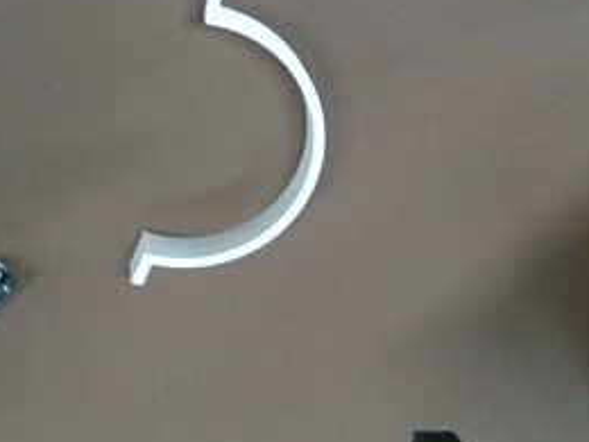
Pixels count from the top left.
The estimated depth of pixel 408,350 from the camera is 24.2 inches.
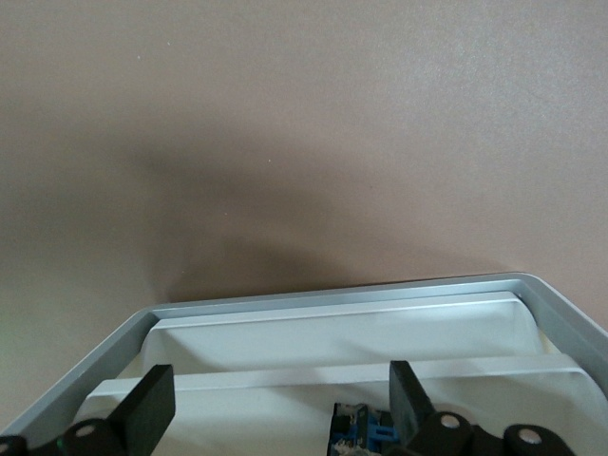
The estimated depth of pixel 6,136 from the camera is 10.3 inches.
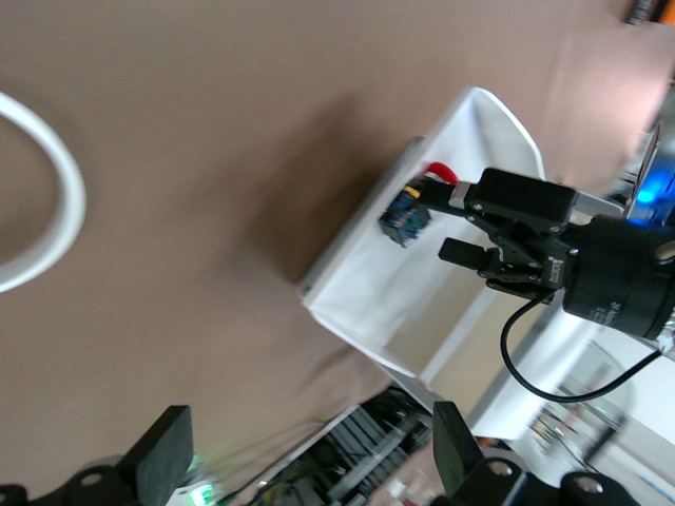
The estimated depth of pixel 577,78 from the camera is 33.4 inches.
